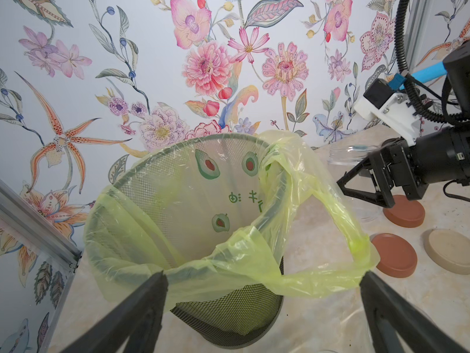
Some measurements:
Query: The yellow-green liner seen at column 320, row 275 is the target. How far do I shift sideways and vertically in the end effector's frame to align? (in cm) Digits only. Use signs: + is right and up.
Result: 5.4, -8.0
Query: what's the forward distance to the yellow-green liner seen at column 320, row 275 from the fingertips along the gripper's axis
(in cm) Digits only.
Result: 6.5
